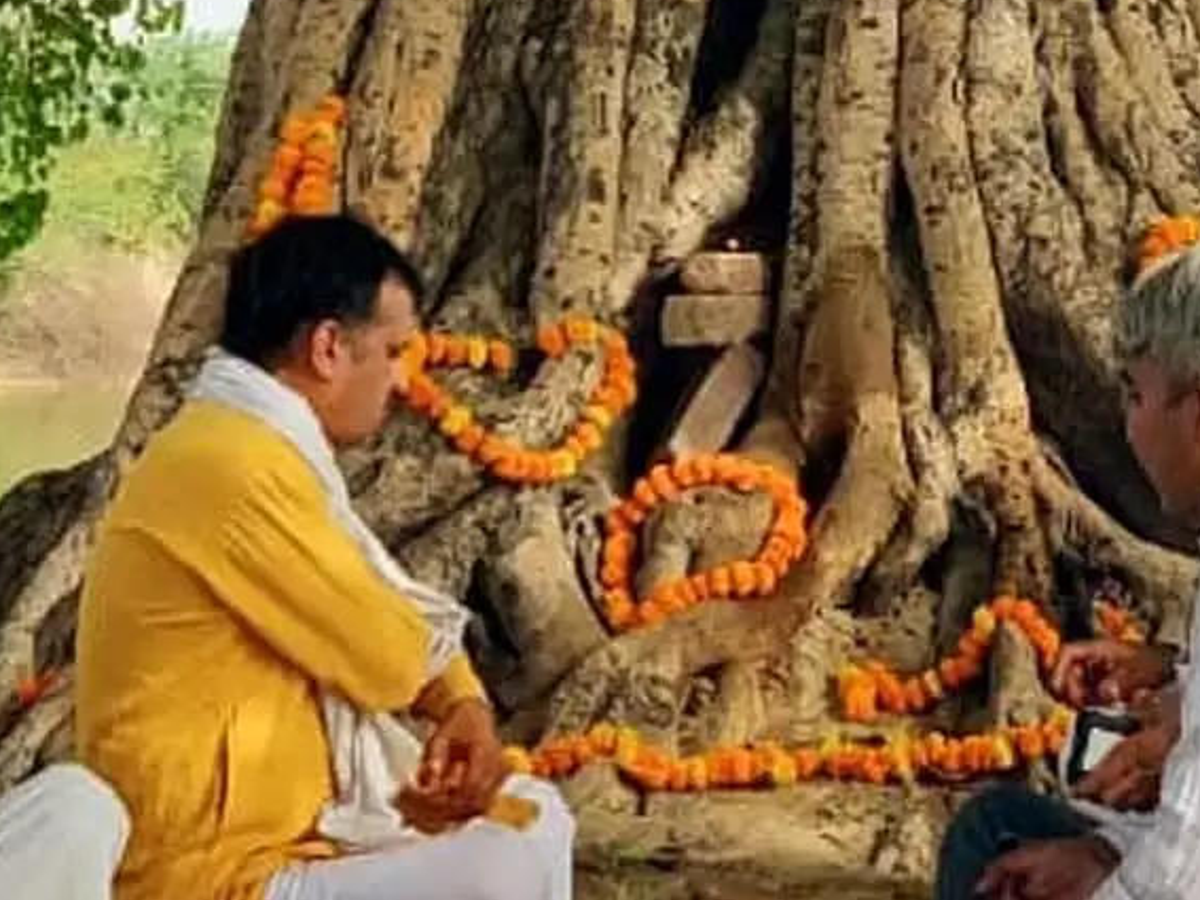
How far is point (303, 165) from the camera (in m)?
6.52
